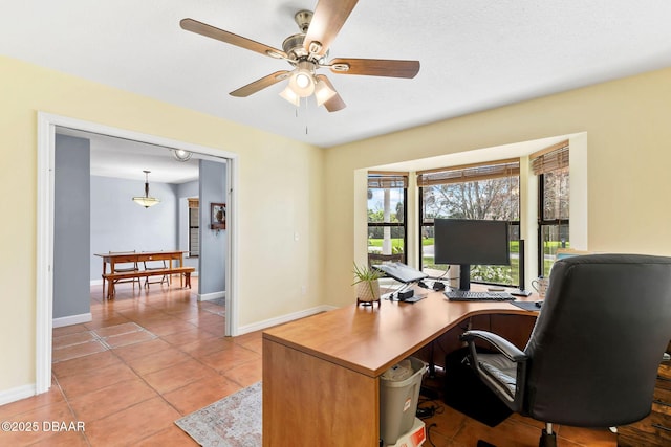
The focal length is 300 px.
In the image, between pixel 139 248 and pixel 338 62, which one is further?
pixel 139 248

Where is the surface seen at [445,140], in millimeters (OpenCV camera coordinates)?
(1227, -928, 3400)

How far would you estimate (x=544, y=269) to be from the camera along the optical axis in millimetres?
3258

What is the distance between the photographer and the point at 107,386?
2465 millimetres

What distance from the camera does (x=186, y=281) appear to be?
6.56 meters

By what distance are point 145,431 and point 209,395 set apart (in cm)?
49

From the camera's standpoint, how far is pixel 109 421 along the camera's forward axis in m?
2.03

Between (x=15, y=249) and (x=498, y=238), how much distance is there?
375 cm

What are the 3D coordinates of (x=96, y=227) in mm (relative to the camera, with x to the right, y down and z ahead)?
(-5675, 100, 7223)

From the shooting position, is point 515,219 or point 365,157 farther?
point 365,157

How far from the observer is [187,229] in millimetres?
8586

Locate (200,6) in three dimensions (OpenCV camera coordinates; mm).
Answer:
(-742, -1196, 1673)

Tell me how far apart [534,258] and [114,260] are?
6.60 meters

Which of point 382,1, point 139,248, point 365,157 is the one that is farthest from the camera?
point 139,248

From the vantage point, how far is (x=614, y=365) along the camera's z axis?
1.24 meters

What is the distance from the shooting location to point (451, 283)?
270 cm

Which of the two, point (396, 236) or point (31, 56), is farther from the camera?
point (396, 236)

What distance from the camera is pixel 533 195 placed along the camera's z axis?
3.35 metres

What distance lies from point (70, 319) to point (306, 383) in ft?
14.3

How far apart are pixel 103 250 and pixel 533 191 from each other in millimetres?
8830

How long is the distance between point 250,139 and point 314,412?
3.21 metres

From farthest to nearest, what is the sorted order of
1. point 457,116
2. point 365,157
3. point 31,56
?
point 365,157 > point 457,116 > point 31,56

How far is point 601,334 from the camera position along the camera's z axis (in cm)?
121
